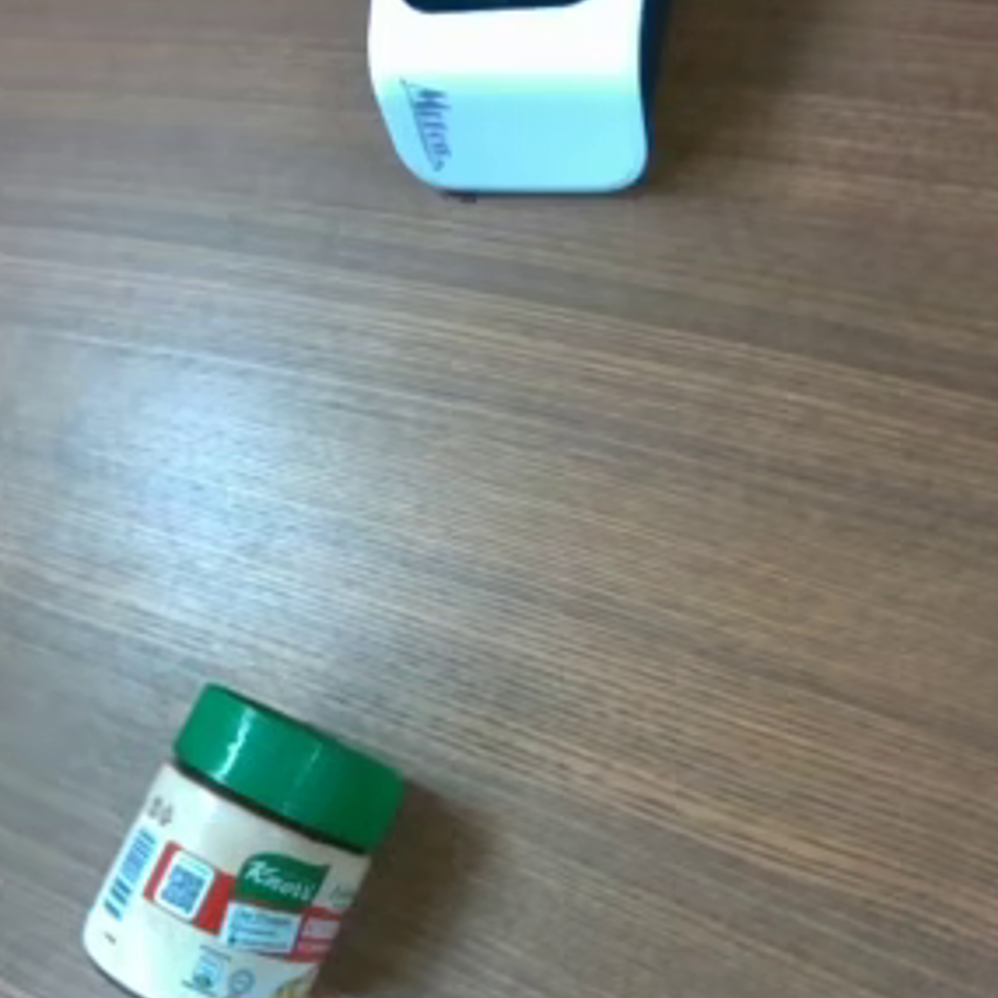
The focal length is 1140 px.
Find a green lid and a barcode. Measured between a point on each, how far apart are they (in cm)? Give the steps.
Green lid: at (253, 751), depth ≈ 30.3 cm
Barcode: at (138, 859), depth ≈ 30.8 cm
Gap in the image plane ≈ 4.4 cm
Depth gap = 30.8 - 30.3 = 0.5 cm
Straight-line distance = √(gap in the image plane² + depth gap²) = √(4.4² + 0.5²) = 4.4 cm
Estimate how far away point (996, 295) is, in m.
0.342
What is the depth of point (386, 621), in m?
0.376
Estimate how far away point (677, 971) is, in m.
0.319
